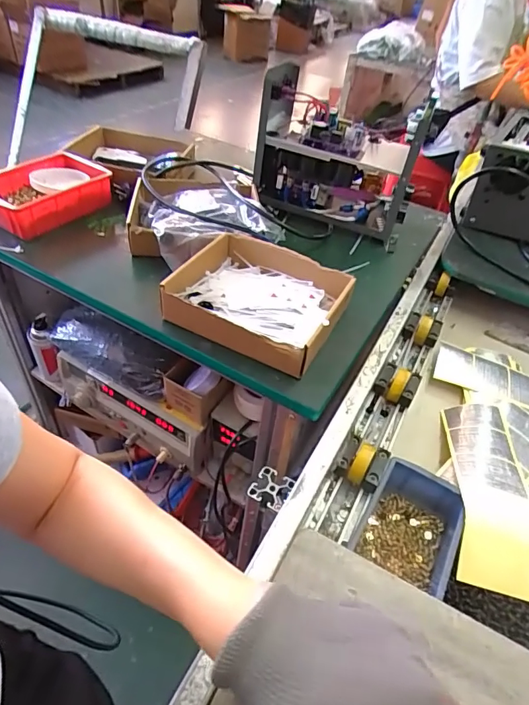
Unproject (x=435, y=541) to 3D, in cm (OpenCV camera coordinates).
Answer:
(18.9, 20.9, 49.4)

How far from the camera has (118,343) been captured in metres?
0.813

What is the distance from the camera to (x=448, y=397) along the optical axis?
0.672 m

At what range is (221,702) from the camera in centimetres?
32.0

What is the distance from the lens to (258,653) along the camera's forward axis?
206 millimetres

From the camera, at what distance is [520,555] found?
1.486ft

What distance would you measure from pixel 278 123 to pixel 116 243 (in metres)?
0.408

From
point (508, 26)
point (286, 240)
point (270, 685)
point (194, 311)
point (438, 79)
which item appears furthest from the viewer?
point (438, 79)

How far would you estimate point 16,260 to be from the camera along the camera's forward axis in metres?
0.690

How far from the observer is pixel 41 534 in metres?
0.327

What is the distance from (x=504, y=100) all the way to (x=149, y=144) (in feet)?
4.154

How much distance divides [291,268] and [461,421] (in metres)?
0.326

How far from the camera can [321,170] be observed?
799mm

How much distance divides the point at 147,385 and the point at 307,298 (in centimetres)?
33.1

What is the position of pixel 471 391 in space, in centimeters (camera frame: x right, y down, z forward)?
(31.0, 5.9, 66.7)

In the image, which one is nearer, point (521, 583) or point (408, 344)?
point (521, 583)

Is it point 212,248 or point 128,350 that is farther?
point 128,350

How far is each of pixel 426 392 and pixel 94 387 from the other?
2.022 ft

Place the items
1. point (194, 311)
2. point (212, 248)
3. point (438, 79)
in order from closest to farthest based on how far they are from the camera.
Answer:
point (194, 311)
point (212, 248)
point (438, 79)

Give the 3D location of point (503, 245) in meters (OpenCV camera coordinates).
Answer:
(0.475, -0.212, 0.885)

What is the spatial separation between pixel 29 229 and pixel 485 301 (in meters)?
0.803

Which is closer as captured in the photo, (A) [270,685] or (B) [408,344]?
(A) [270,685]

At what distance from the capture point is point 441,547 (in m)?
0.486
